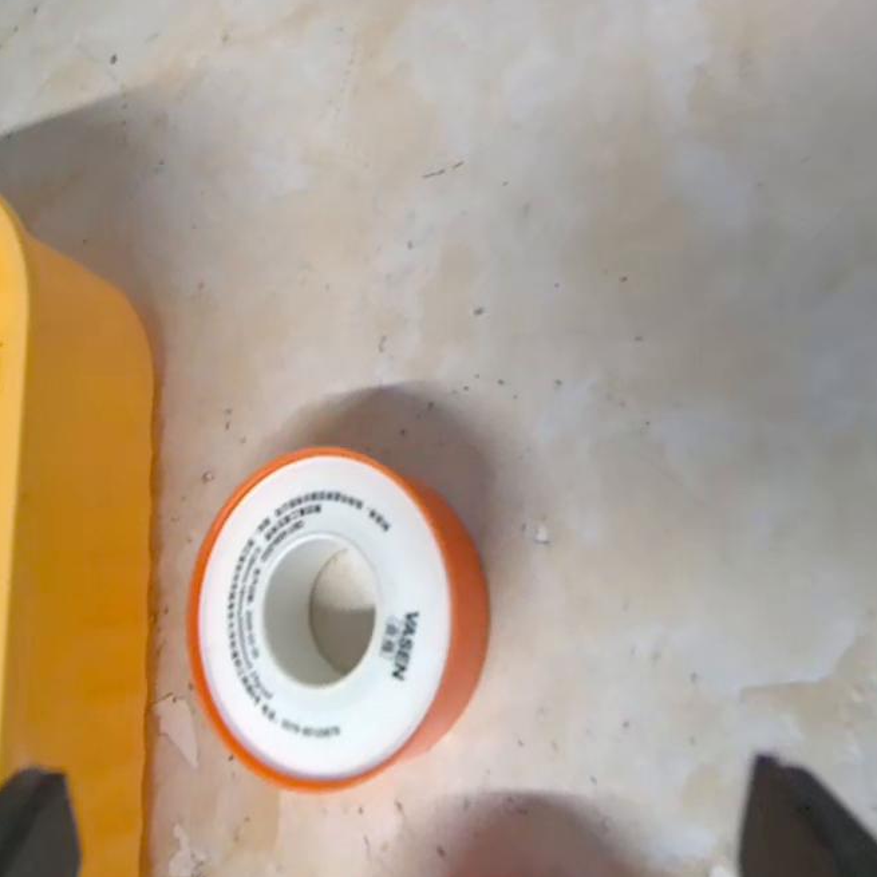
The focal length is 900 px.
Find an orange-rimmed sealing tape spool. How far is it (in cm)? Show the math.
Location: (335, 589)
Endpoints: (198, 682), (472, 542)
Apparent size = √((472 − 198)² + (682 − 542)²) = 308 px
Actual size ≈ 7.4 cm
Distance from the camera = focal length × actual size ÷ apparent size = 900 × 7.4 ÷ 308 = 21.6 cm
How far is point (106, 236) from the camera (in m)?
0.307
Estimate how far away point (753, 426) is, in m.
0.203
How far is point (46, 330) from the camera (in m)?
0.221
